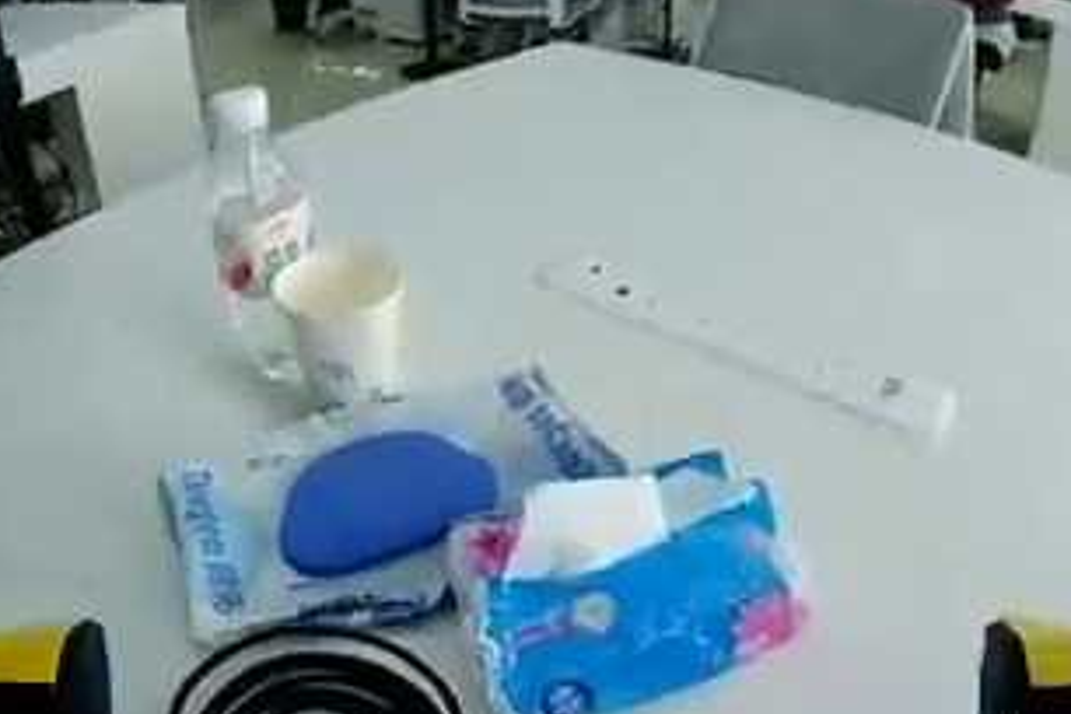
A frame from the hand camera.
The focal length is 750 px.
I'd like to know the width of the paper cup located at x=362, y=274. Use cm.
5.8 centimeters
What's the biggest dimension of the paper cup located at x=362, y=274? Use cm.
9.0 centimeters
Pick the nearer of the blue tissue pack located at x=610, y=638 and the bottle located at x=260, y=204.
the blue tissue pack
